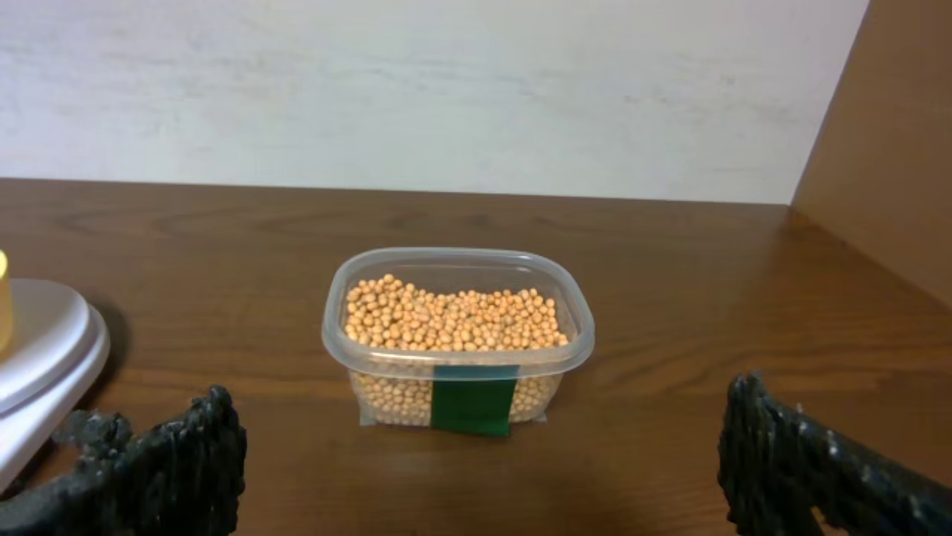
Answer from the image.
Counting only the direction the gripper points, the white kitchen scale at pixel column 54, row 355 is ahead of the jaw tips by 0.156 m.
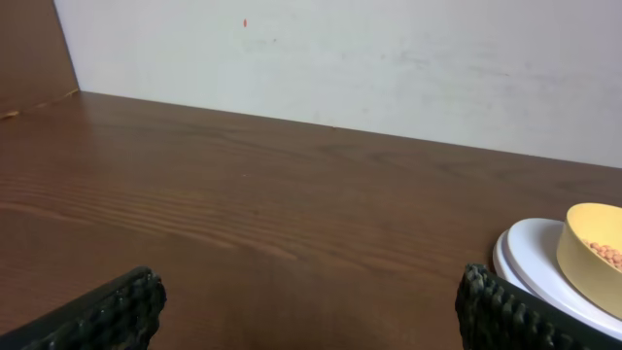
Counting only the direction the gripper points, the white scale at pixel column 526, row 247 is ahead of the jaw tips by 0.181 m.
